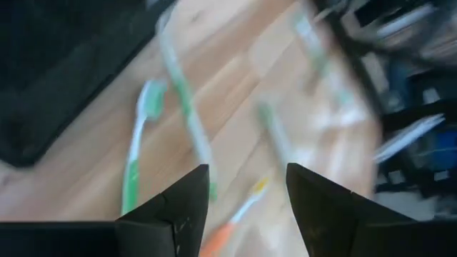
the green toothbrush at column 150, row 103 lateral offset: Left: 77 millimetres
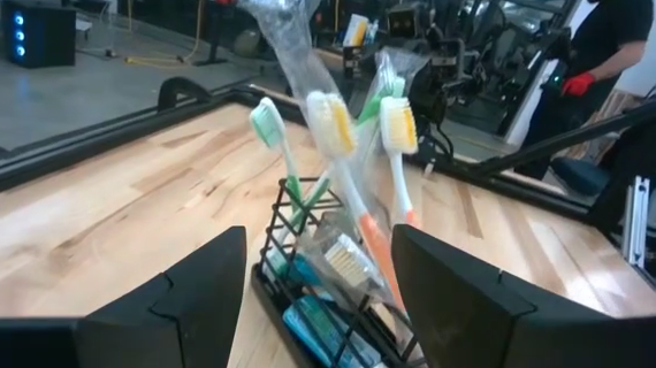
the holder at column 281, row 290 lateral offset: Left: 18 millimetres
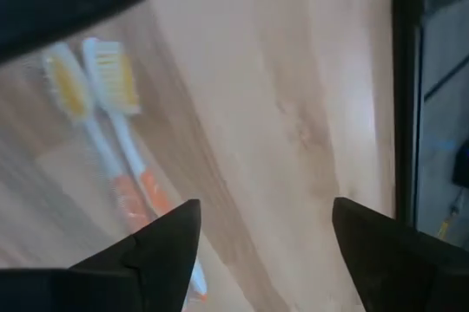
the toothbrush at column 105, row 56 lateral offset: Left: 73 millimetres
